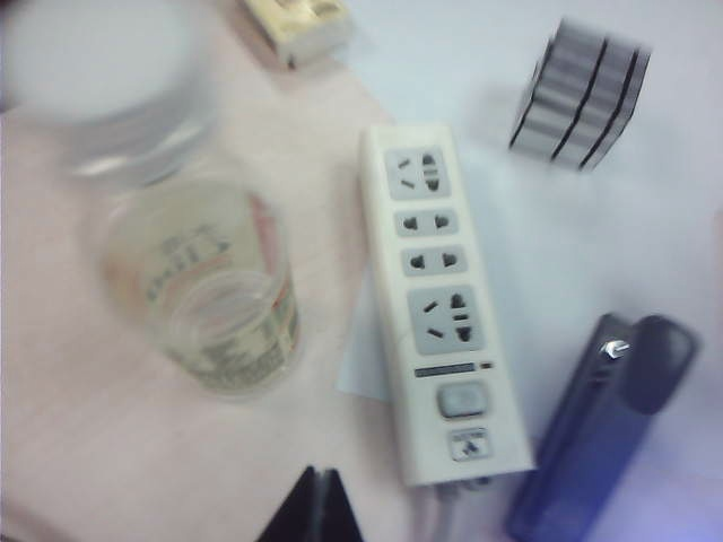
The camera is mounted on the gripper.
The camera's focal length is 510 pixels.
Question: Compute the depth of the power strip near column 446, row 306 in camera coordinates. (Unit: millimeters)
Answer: 257 mm.

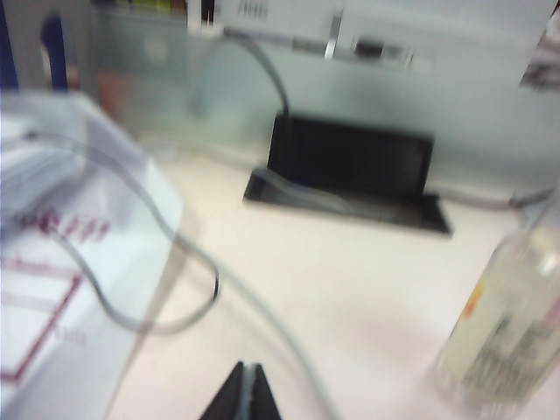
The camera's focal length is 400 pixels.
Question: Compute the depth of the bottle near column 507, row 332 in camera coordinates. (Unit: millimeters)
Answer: 239 mm.

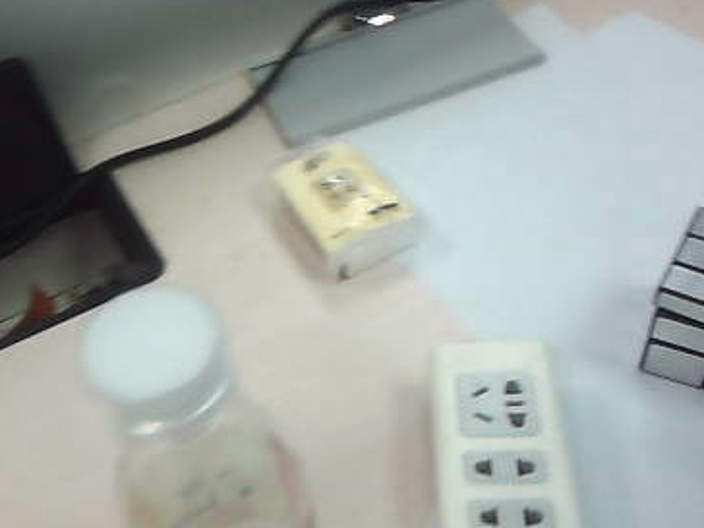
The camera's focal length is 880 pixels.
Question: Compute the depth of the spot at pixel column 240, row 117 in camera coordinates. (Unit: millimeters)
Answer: 602 mm.

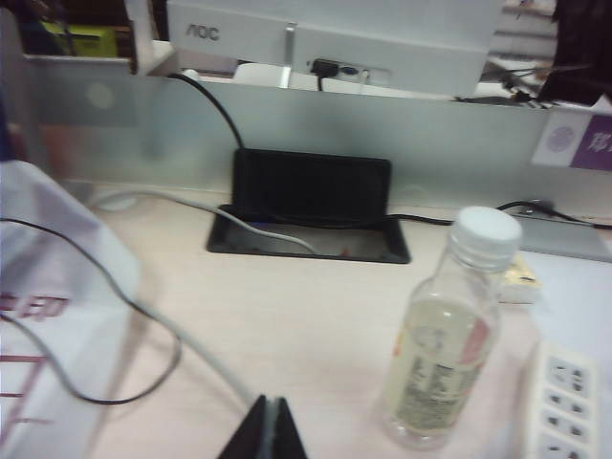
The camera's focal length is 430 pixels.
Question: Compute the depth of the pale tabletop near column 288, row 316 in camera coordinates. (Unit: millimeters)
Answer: 461 mm.

